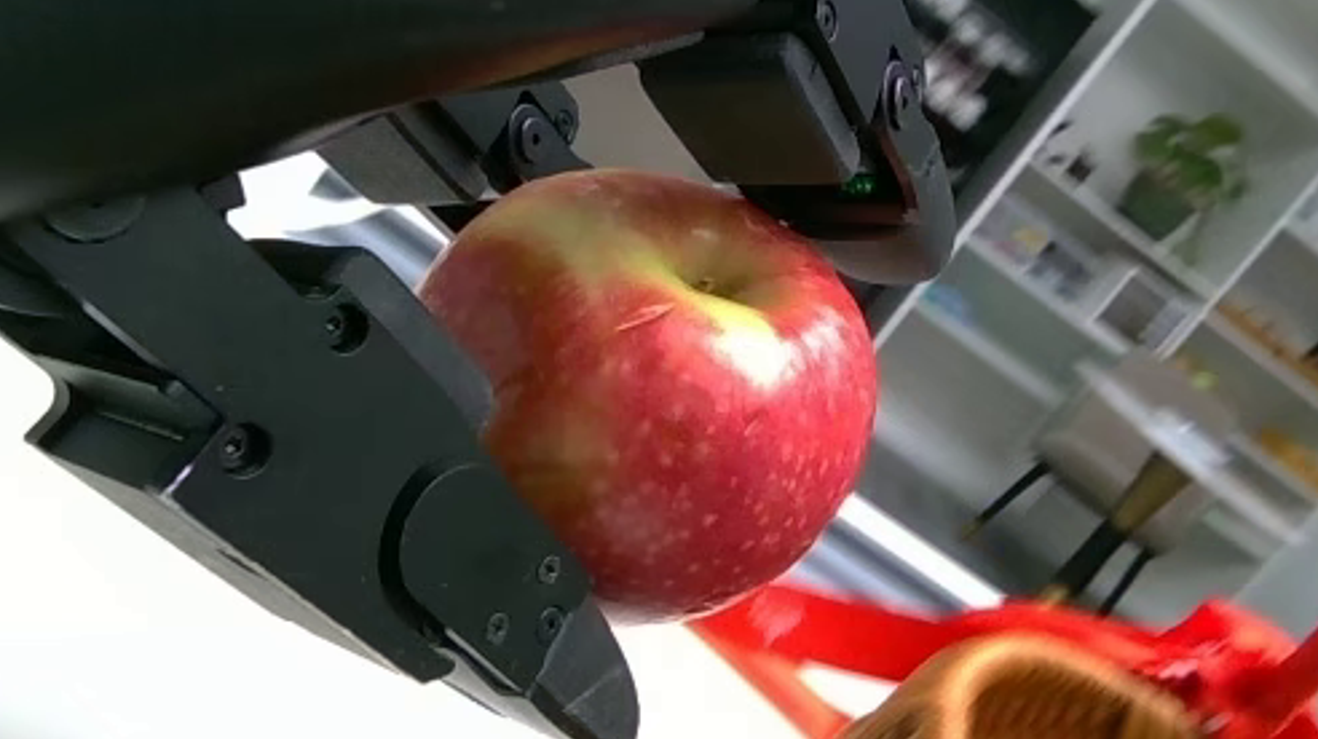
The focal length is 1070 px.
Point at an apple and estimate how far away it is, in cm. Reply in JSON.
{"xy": [652, 378], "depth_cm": 13.7}
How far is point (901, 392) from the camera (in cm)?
398.6
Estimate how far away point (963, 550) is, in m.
3.48
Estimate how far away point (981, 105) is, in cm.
377.3
